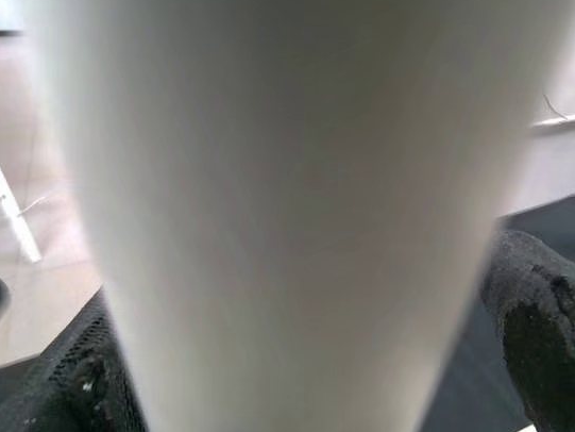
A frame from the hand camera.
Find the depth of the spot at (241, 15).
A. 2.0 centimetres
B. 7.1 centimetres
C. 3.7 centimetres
C
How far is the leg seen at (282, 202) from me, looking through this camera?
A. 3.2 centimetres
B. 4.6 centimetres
B
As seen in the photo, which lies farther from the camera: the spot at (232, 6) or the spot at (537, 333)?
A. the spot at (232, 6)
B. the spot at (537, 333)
B
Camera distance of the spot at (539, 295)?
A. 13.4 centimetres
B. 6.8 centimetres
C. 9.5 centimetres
B
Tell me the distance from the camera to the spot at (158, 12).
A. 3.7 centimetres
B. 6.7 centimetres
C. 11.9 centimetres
A
